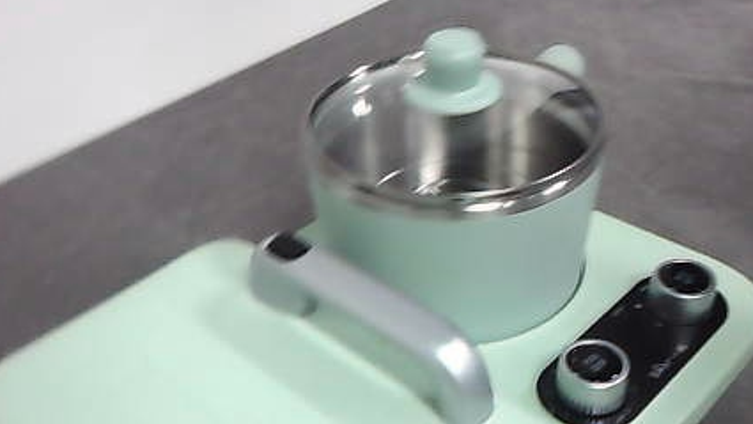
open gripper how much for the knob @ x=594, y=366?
Approximately 3.1 cm.
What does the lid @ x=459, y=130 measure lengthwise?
Approximately 15.4 cm.
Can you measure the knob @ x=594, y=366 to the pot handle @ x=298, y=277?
Approximately 14.6 cm.
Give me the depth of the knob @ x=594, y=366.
Approximately 38.3 cm.
